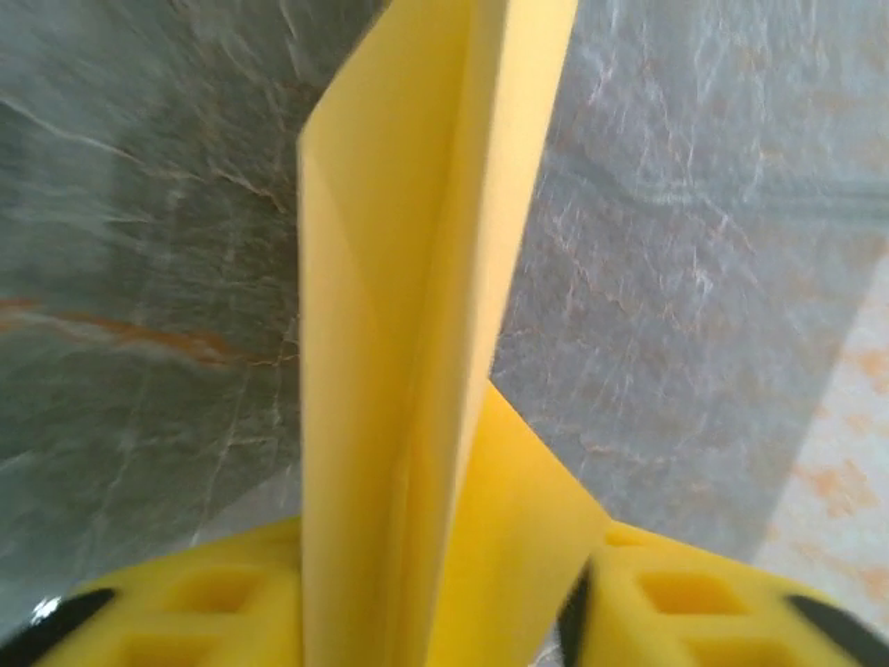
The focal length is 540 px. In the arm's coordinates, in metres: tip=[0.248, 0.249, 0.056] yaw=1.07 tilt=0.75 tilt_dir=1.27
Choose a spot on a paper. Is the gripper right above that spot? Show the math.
Paper: at (402, 278)
Where the gripper would land: (316, 433)
Error right in the image ≈ -0.002 m
Error up in the image ≈ 0.043 m
Image right, in the arm's axes = (cos(yaw), sin(yaw)) = (cos(1.07), sin(1.07)) = (0.480, 0.877)
Image up, in the arm's axes = (-sin(yaw), cos(yaw)) = (-0.877, 0.480)
Move = error right · image right + error up · image up = -0.002 · (0.480, 0.877) + 0.043 · (-0.877, 0.480) = (-0.039, 0.019) m
New position = tip + move = (0.248, 0.249) + (-0.039, 0.019) = (0.209, 0.268) m
Length of the move = √((-0.039)² + 0.019²) = 0.043 m
Lined up (within 0.02 m)? 0.043 ≥ 0.02, so no
